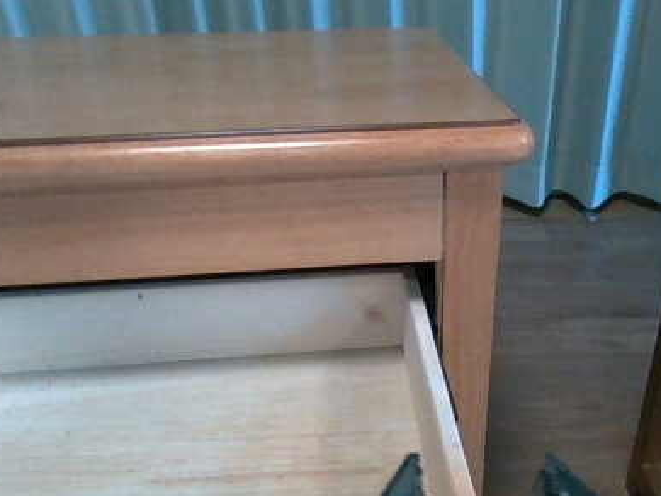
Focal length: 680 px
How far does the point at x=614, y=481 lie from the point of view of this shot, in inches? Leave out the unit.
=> 30.4
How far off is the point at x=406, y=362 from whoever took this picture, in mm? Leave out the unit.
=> 491
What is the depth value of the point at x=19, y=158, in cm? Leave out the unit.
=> 39.8
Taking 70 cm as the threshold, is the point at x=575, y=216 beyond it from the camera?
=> Yes.
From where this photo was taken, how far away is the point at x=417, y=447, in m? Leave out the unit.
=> 0.427
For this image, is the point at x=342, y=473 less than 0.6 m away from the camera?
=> Yes.
